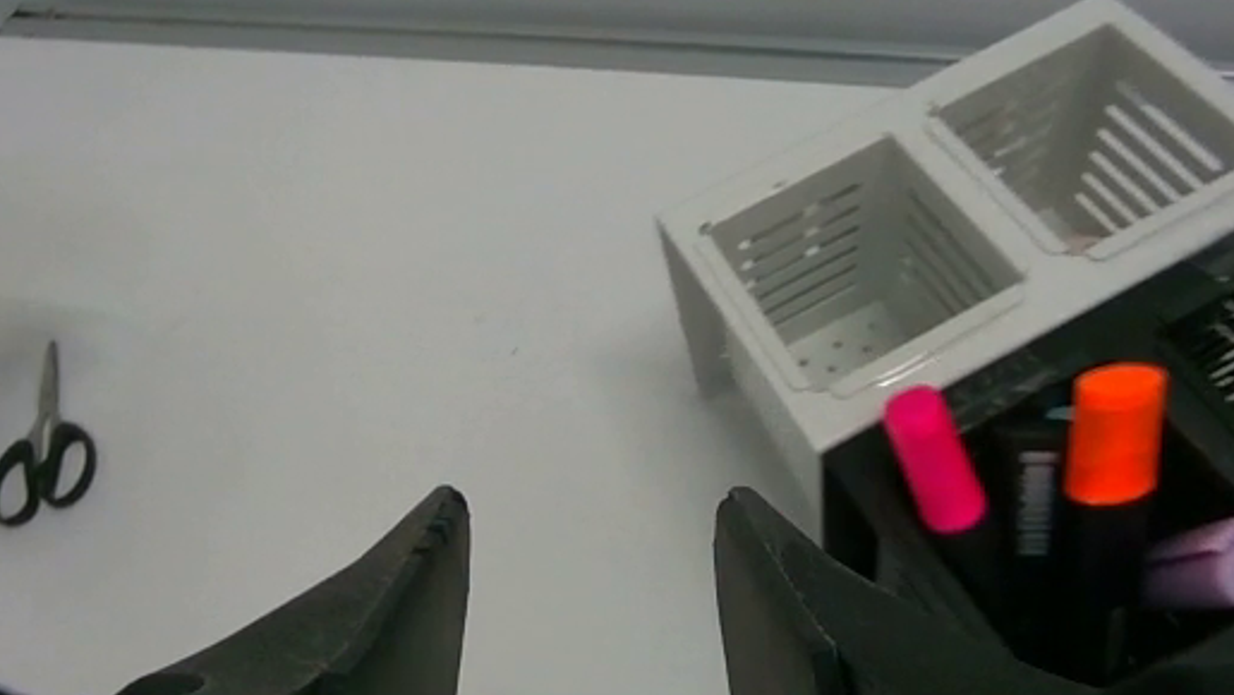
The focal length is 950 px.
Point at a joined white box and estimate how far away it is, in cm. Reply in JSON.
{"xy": [952, 240], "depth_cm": 32.2}
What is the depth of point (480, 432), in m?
0.45
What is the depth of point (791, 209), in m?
0.33
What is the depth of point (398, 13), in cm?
66.5
